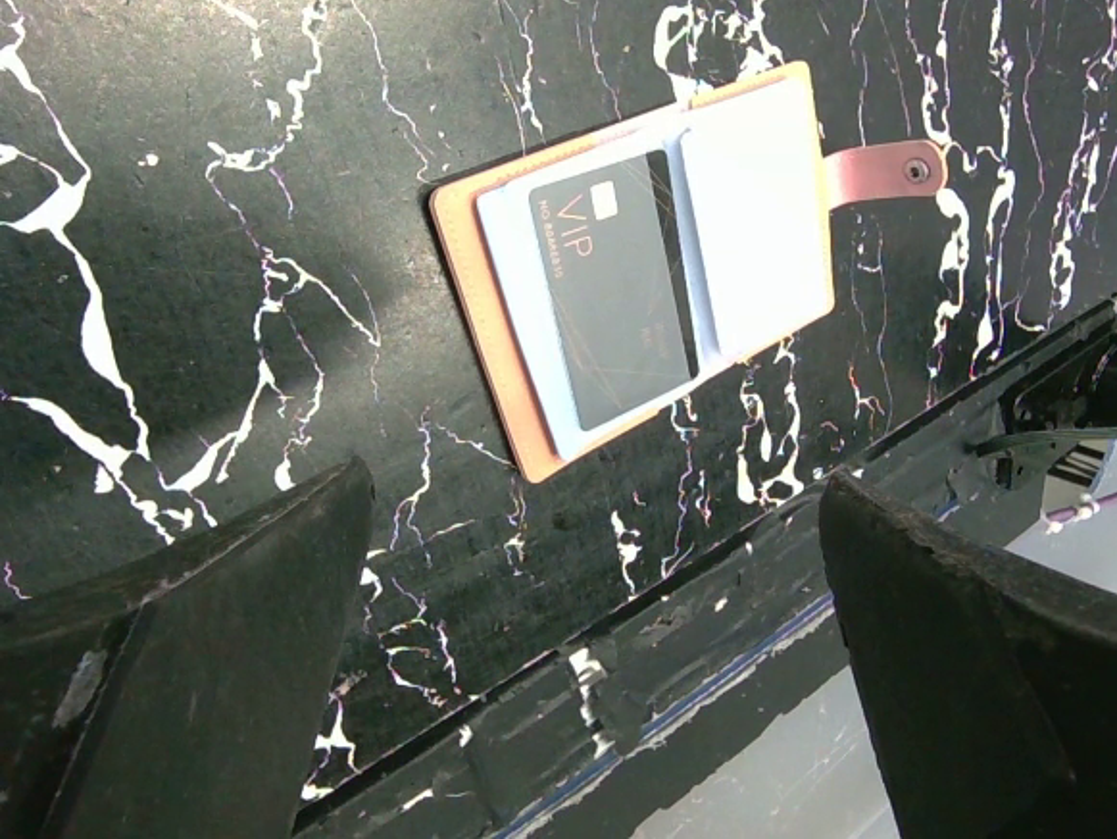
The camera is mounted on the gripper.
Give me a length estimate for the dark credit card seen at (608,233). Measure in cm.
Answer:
8.4 centimeters
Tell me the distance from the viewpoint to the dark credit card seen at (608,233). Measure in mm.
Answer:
247 millimeters
